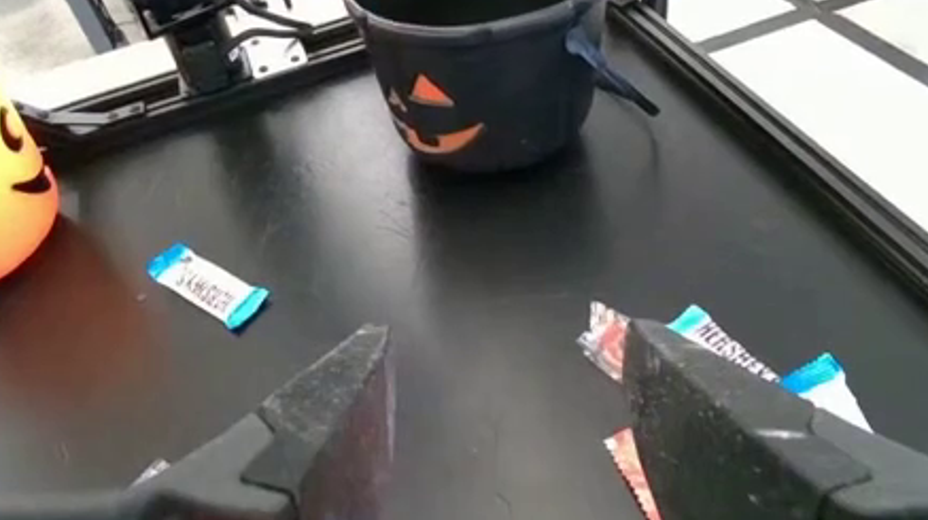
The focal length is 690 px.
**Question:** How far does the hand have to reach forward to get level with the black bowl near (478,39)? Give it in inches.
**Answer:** 12.4 inches forward.

